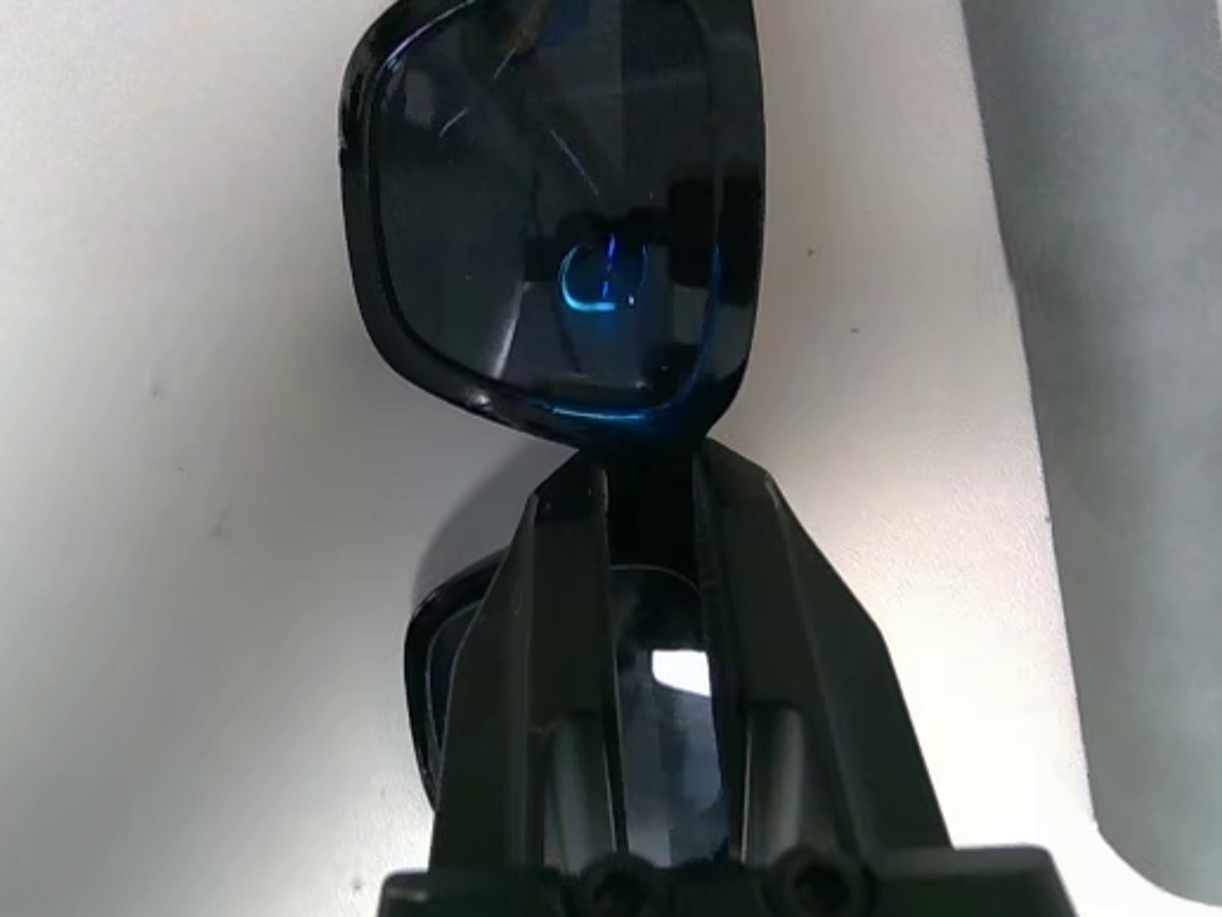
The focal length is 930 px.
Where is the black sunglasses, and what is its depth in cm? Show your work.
Location: (551, 220)
Edges: (344, 185), (764, 157)
Span in the image = sqrt((764 - 344)^2 + (185 - 157)^2) = 421 px
Physical span: about 5.4 cm
Depth = focal length * physical span / span in the image = 930 * 5.4 / 421 = 11.9 cm
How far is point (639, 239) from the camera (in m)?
0.114
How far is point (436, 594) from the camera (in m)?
0.138
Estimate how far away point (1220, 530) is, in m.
0.134
